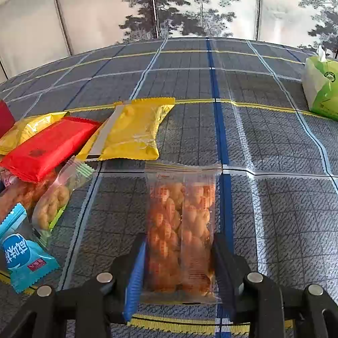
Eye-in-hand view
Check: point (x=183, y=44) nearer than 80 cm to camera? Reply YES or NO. YES
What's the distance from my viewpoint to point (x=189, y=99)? Looks like 23.8 cm.
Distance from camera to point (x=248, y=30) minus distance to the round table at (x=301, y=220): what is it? The gap is 67.8 cm.
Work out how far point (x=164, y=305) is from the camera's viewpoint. That's 9.9 cm.
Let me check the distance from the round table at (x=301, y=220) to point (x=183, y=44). Approximately 44.2 cm.
